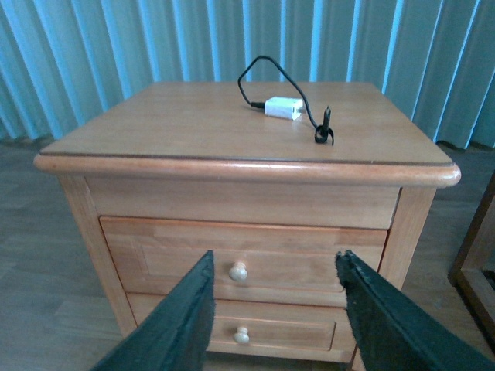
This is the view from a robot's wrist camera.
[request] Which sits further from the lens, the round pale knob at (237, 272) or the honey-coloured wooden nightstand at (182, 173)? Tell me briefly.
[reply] the round pale knob
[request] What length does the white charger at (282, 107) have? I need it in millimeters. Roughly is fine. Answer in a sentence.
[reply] I'd guess 55 mm.
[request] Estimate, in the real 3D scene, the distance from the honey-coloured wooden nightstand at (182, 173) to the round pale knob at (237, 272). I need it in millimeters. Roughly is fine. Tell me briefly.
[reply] Straight line: 161 mm.
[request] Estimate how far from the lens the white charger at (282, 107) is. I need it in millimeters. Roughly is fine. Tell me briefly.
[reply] Close to 450 mm.
